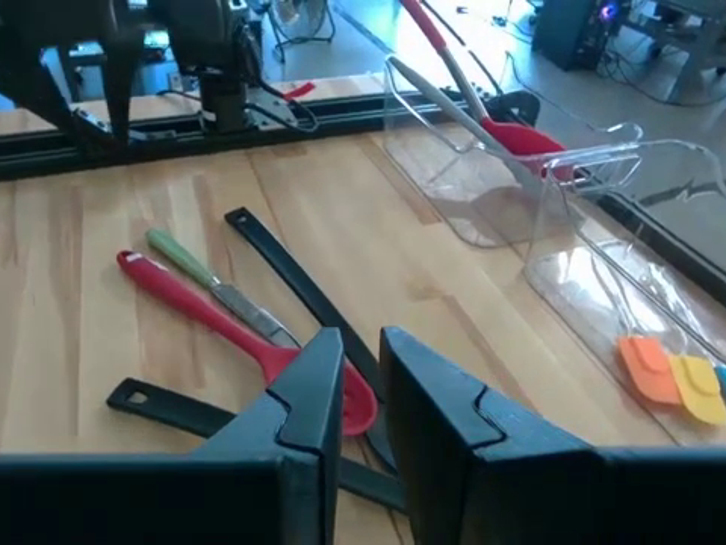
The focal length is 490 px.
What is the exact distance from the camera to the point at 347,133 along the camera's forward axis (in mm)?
644

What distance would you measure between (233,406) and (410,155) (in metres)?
0.394

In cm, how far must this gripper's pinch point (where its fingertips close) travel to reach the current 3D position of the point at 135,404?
26.8

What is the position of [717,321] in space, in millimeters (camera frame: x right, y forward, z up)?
(306, 448, -42)

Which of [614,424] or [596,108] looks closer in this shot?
[614,424]

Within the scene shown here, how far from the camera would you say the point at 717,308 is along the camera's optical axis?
0.463 m

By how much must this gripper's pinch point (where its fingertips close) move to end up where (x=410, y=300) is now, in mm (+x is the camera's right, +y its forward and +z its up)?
(38, 320, -6)

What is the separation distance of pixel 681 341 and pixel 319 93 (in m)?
0.530

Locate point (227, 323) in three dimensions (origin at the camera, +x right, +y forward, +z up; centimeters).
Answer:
(-10.5, 37.5, -3.9)

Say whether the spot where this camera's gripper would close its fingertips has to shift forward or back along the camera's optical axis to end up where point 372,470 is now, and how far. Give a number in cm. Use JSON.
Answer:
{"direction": "forward", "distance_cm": 18.4}

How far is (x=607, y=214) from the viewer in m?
0.557

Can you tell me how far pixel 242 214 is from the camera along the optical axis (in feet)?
1.604

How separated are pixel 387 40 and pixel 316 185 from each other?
3245 mm

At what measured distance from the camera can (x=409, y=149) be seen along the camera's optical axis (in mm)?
626

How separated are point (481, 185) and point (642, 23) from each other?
350.4 cm

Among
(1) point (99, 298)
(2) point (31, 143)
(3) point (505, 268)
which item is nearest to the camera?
(1) point (99, 298)

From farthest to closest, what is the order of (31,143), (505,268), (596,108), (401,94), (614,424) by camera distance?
(596,108) > (401,94) > (31,143) > (505,268) > (614,424)

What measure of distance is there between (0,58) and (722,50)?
3.795 metres

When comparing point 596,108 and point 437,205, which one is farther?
point 596,108

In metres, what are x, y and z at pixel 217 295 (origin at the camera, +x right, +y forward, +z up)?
(-0.123, 0.406, -0.020)

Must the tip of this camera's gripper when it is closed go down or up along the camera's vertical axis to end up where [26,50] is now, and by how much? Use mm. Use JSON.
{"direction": "up", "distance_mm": 151}

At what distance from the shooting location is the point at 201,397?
0.338m

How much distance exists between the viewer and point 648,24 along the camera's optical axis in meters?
3.257

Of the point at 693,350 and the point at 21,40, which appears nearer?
the point at 21,40

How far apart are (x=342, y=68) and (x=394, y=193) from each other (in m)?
2.693

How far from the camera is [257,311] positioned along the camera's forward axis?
0.398 m

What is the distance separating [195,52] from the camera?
508mm
